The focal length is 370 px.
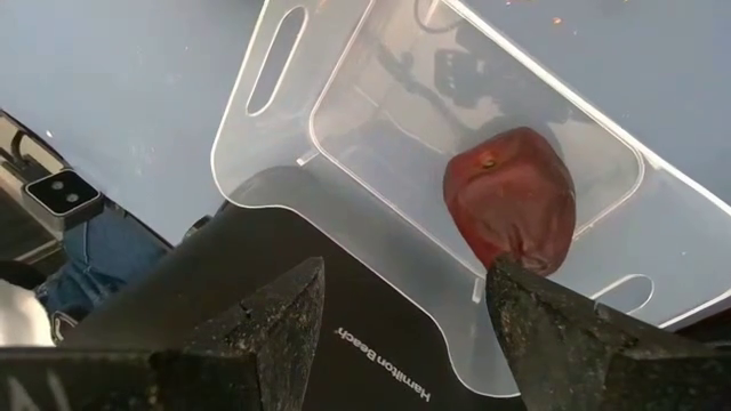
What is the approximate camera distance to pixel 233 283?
0.547 ft

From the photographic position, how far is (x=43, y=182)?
33.3 centimetres

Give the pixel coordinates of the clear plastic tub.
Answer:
(342, 126)

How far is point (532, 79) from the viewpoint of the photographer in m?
0.192

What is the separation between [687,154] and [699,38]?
2.12 inches

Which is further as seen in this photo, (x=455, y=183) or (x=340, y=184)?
(x=340, y=184)

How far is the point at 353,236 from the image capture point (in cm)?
21.7

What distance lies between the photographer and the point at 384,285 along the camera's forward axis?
8.05 inches

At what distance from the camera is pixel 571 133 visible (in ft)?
0.645

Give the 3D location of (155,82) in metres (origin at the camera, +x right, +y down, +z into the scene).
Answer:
(-0.163, -0.096, 0.281)

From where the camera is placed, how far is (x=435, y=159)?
23.4cm

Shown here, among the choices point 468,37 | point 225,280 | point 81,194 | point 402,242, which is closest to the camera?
point 225,280

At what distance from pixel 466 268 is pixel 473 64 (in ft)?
0.406

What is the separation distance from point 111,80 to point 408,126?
250 millimetres

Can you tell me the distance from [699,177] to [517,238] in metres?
0.103

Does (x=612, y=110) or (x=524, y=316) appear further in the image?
(x=612, y=110)

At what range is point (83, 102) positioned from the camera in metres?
0.319

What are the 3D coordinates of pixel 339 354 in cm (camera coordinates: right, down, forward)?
(-1.3, 6.7, 16.8)
